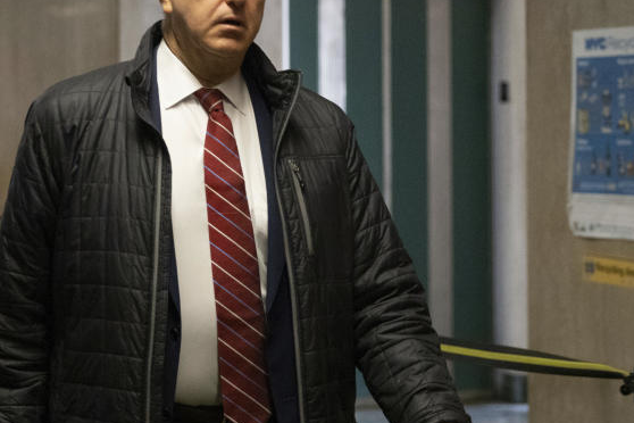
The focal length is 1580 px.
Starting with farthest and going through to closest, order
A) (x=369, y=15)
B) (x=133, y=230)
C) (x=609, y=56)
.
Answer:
(x=369, y=15)
(x=609, y=56)
(x=133, y=230)

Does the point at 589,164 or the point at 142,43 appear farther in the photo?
the point at 589,164

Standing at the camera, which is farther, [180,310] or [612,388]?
[612,388]

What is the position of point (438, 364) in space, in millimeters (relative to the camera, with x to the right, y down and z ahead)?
(196, 248, 2582)

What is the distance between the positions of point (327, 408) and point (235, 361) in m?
0.17

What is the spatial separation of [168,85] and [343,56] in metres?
5.73

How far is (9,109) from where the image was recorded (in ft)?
27.4

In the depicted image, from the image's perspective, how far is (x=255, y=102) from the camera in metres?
2.64

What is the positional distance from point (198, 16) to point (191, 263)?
1.28 ft

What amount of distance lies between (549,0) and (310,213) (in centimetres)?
225

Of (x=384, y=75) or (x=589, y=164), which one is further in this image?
(x=384, y=75)

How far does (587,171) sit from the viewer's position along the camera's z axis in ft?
14.7

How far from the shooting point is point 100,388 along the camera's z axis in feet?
8.06

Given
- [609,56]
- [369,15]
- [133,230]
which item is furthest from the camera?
[369,15]

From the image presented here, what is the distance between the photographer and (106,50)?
713 centimetres

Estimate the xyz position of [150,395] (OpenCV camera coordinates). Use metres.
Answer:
(-0.26, 0.28, 2.42)

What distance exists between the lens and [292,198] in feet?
8.35

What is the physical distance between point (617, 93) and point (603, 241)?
0.41 metres

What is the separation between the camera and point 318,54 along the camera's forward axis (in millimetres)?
8240

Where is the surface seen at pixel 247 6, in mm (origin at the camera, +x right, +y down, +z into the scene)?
(-110, -322, 2488)

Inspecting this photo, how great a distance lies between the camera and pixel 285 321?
99.4 inches

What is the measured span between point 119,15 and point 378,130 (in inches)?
74.4

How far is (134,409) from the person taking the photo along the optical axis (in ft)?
7.94
